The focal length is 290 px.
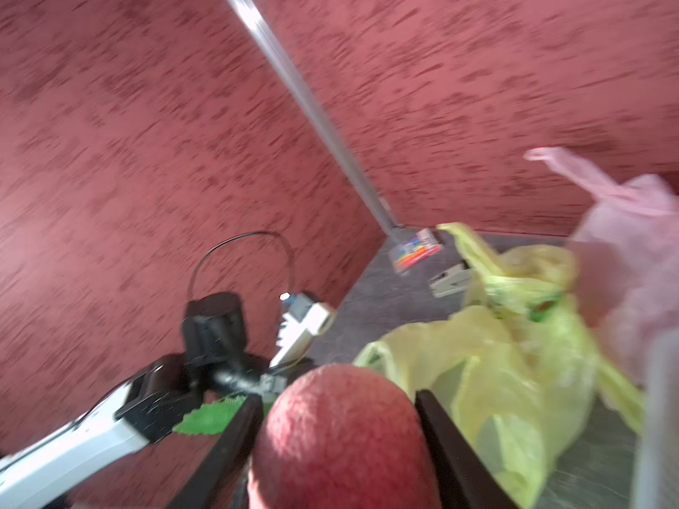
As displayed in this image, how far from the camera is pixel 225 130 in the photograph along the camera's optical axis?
0.68 meters

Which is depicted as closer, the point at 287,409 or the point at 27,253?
the point at 287,409

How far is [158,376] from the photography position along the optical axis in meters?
0.34

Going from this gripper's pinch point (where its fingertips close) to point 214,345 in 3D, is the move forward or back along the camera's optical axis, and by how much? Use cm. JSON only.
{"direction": "forward", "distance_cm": 23.5}

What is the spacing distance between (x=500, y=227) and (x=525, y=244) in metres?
0.07

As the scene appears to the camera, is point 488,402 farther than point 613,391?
No

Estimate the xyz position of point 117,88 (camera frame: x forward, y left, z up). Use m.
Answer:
(0.557, 0.450, 0.313)

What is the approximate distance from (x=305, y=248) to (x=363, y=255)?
8.58 inches

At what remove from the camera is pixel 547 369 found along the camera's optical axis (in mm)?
324

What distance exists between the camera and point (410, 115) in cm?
60.9

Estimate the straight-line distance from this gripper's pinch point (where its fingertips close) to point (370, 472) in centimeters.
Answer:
3.4

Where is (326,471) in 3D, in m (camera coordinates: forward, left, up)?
(0.063, 0.003, -0.044)

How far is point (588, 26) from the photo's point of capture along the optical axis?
13.64 inches

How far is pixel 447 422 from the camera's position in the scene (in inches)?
2.93

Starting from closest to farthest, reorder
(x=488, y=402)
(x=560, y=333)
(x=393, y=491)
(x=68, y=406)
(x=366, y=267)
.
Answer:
(x=393, y=491) < (x=488, y=402) < (x=560, y=333) < (x=68, y=406) < (x=366, y=267)

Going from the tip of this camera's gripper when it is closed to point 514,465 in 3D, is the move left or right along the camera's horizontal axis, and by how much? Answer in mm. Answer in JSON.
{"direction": "right", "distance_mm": 177}

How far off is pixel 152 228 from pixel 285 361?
48.5 centimetres

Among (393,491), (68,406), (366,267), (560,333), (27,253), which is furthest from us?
(366,267)

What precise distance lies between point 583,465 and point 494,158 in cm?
46.1

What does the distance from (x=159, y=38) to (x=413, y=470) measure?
80.7 cm

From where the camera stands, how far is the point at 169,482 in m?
0.71

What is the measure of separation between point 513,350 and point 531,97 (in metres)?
0.36

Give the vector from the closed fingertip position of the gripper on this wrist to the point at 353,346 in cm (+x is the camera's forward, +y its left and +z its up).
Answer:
(62.7, -3.7, -16.5)

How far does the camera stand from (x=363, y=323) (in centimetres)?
75.7

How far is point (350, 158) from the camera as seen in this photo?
2.801ft

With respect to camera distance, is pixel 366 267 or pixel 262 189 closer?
pixel 262 189

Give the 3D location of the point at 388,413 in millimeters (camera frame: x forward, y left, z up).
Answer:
(74, -12, -38)
